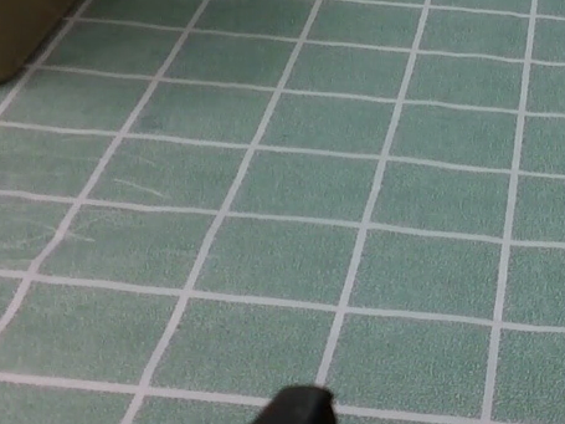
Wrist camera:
Operator: Which is closer to the camera if you compare the surface at 60,77 and the surface at 293,258?
Robot: When the surface at 60,77 and the surface at 293,258 are compared by distance to the camera, the closer is the surface at 293,258.
Operator: Can you see whether the surface at 422,270 or the surface at 214,54 is farther from the camera?
Robot: Between the surface at 422,270 and the surface at 214,54, the more distant from the lens is the surface at 214,54.
Operator: How far are the surface at 391,156 and the surface at 236,69 from each other? Answer in m.
Robot: Straight-line distance, the surface at 391,156 to the surface at 236,69: 0.088 meters.
Operator: Quick sanity check: the surface at 236,69 more than 0.3 meters out from the camera? (Y/N)
Robot: Y
